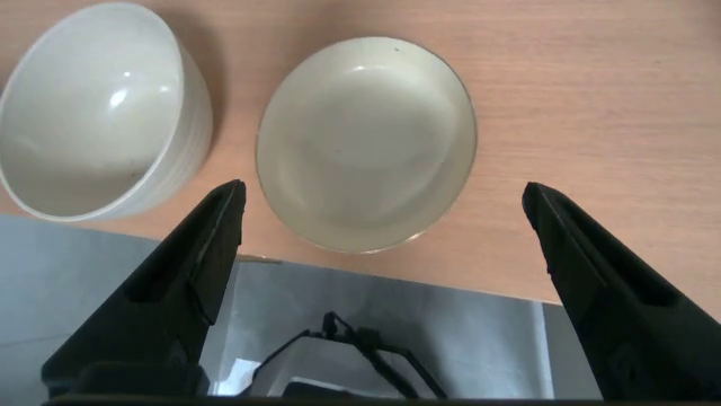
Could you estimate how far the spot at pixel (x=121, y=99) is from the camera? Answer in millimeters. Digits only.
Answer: 296
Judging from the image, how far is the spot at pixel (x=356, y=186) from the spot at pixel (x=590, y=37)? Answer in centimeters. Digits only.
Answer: 18.1
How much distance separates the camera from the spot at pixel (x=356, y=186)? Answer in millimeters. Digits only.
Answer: 244
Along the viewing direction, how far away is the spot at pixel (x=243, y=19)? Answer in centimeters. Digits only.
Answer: 30.8
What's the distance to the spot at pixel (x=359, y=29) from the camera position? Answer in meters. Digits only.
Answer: 0.279
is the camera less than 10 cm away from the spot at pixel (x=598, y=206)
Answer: no
